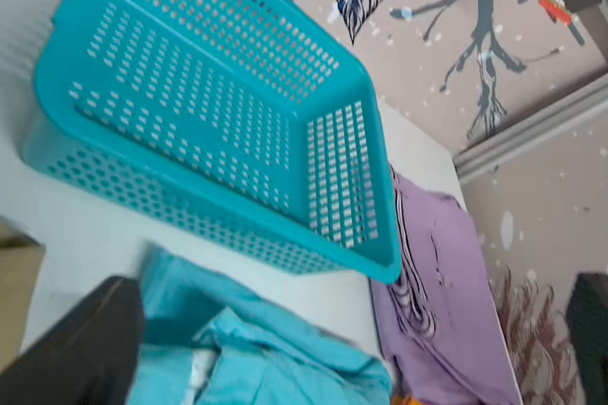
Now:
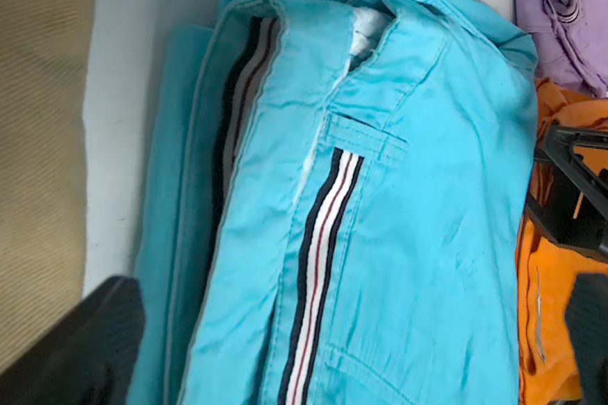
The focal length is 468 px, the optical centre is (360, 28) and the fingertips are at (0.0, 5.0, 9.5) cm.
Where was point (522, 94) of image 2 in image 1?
out of view
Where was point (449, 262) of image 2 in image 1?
out of view
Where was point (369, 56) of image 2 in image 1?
[206, 386]
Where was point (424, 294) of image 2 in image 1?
out of view
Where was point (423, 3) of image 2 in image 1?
[252, 340]
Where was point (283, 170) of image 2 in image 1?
out of view
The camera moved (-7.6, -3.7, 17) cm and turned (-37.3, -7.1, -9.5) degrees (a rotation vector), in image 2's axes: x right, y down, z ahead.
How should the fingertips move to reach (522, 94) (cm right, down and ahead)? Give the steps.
Same point in image 1: out of view, so can't triangulate
Estimated depth ~ 32.1 cm
Right of the camera ~ 11.2 cm
Down from the camera ~ 4.3 cm
From the fingertips = (right, down, depth) - fingertips = (11.2, 4.3, 32.1) - (0.0, 5.0, 9.5) = (11.2, -0.7, 22.6) cm
Between the fingers? no
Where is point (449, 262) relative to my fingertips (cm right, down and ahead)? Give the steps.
Same point in image 1: out of view, so can't triangulate
Estimated depth ~ 25.8 cm
Right of the camera ~ 5.0 cm
Down from the camera ~ 12.1 cm
From the fingertips = (right, down, depth) - fingertips = (5.0, 12.1, 25.8) - (0.0, 5.0, 9.5) = (5.0, 7.1, 16.3) cm
Between the fingers? no
